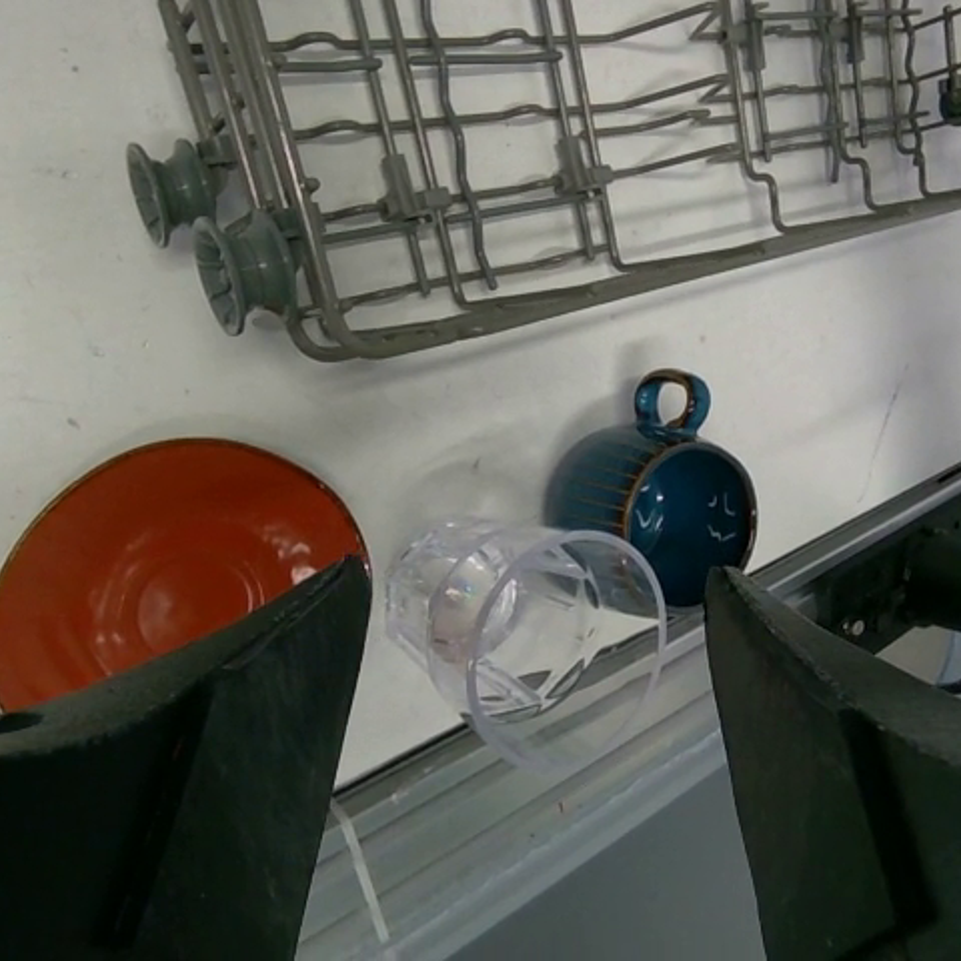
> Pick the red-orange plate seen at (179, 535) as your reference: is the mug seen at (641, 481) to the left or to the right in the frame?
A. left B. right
B. right
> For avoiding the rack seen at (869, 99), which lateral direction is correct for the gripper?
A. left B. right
A. left
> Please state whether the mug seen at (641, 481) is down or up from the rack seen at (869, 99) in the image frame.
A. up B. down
B. down
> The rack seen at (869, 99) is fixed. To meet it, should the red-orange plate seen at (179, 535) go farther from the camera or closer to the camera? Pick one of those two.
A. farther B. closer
A. farther
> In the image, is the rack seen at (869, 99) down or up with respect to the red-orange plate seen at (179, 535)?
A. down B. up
B. up
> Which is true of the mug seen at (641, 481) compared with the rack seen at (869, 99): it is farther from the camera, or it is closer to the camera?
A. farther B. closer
B. closer
